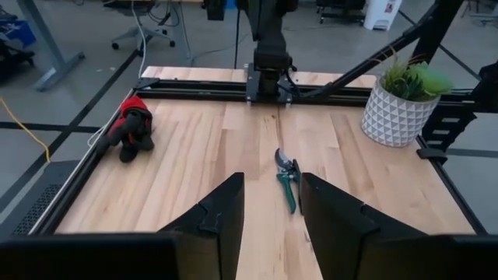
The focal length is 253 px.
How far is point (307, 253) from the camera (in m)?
0.403
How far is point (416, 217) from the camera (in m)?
0.457
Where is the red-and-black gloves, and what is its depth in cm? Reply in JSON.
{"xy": [133, 128], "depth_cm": 53.5}
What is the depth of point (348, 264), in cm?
6.5
